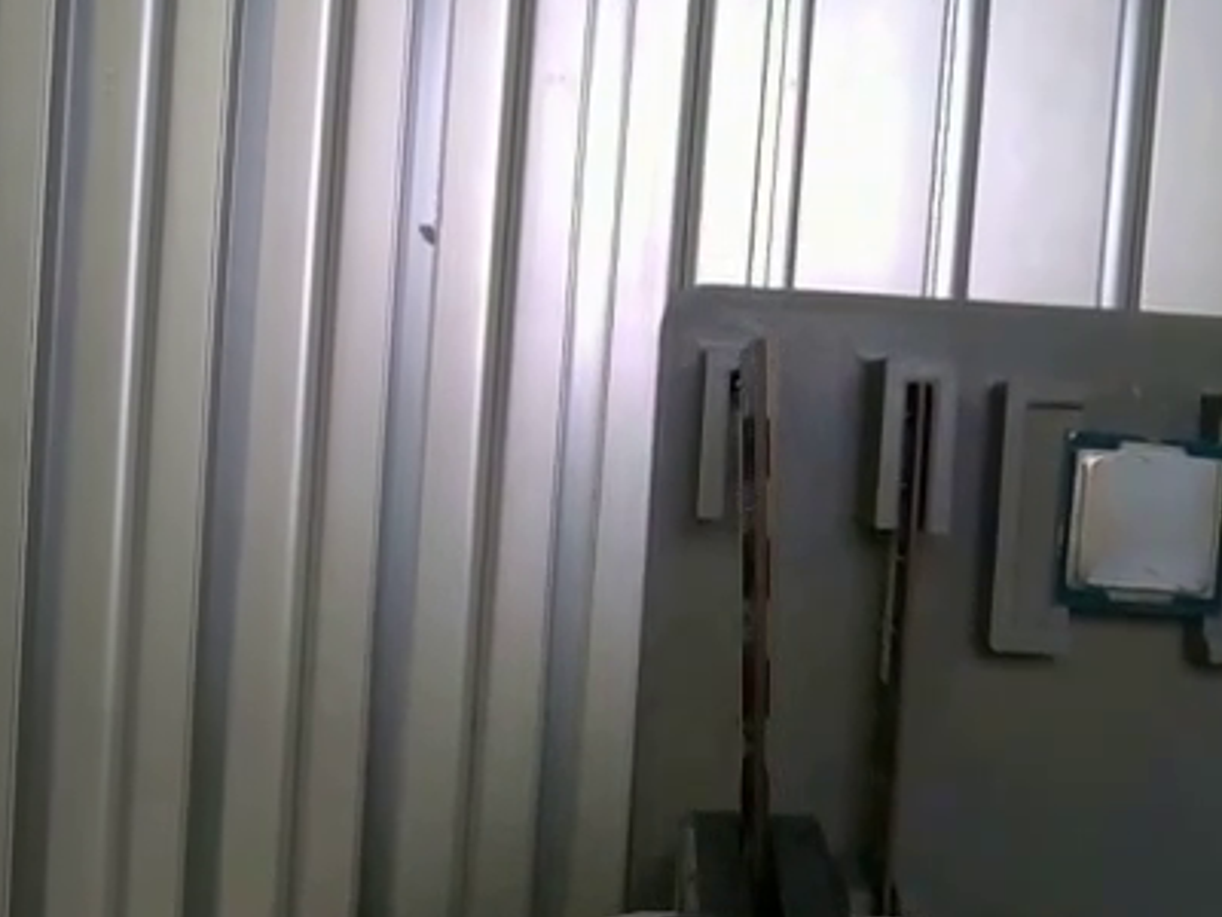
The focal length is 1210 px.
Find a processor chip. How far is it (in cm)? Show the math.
Pixel: (1141, 533)
Endpoints: (1139, 609), (1152, 442)
Size in pixels = √((1152 − 1139)² + (609 − 442)²) = 168 px
True size ≈ 3.5 cm
Distance = focal length × true size / size in pixels = 1210 × 3.5 / 168 = 25.2 cm
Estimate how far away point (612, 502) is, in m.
0.267
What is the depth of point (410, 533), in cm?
26.9
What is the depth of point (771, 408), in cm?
25.9
